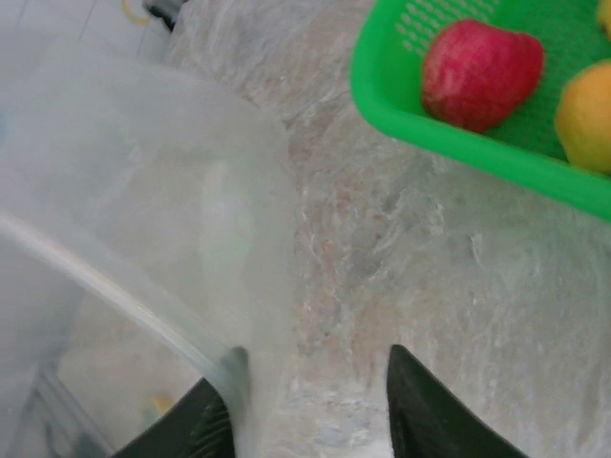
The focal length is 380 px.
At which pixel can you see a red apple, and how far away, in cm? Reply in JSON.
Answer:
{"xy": [482, 72], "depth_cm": 22.4}

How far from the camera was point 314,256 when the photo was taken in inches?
13.79

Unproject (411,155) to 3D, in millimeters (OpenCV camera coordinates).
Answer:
(87, -63, 314)

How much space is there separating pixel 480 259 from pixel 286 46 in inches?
14.00

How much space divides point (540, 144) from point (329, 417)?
0.26 metres

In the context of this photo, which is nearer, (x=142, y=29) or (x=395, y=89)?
(x=395, y=89)

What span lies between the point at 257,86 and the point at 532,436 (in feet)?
1.47

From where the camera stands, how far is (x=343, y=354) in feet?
1.00

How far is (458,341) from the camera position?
0.835 ft

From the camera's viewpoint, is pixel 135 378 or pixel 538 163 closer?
pixel 538 163

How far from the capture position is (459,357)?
251mm

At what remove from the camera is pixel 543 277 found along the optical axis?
23.3 cm

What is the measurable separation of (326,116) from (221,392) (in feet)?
1.14

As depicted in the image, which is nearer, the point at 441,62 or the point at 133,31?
the point at 441,62

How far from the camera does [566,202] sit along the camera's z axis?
156 millimetres

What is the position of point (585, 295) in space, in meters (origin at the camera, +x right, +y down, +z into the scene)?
(0.163, 0.039, 0.218)

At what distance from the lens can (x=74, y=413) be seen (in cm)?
54.5

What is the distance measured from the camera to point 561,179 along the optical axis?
0.511 ft
